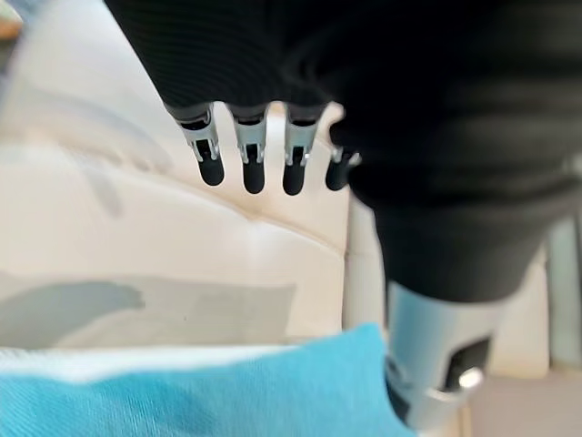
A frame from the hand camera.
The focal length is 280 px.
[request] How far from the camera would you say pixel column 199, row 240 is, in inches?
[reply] 11.8 inches
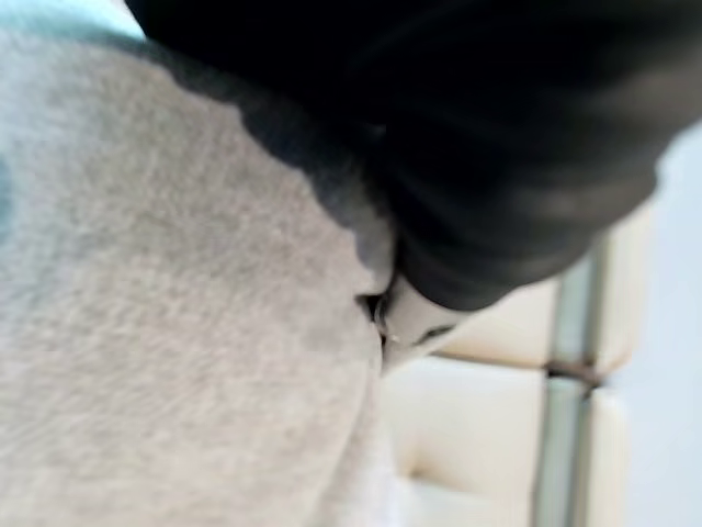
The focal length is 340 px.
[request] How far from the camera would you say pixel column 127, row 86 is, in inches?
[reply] 2.8 inches
